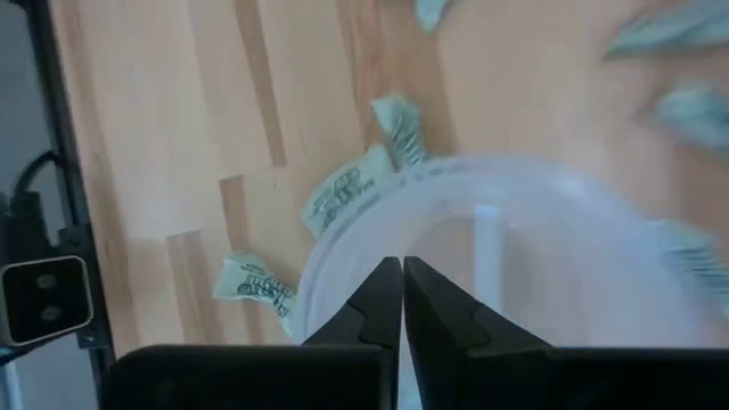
quick check: the point at (30, 271) or the point at (68, 173) closer to cam?
A: the point at (68, 173) B: the point at (30, 271)
B
depth from camera for the point at (172, 152)
A: 52.9 centimetres B: 34.2 centimetres C: 81.8 centimetres D: 22.1 centimetres
D
In this photo, does the point at (250, 222) lie less than 10 centimetres from the point the shot was taken from?
A: Yes B: No
B
Range to the point at (682, 131)?
A: 7.6 centimetres B: 15.9 centimetres C: 33.4 centimetres
B
How far off is the point at (450, 190) from whoever took this picture?
A: 11.9 centimetres B: 18.2 centimetres C: 27.7 centimetres
B
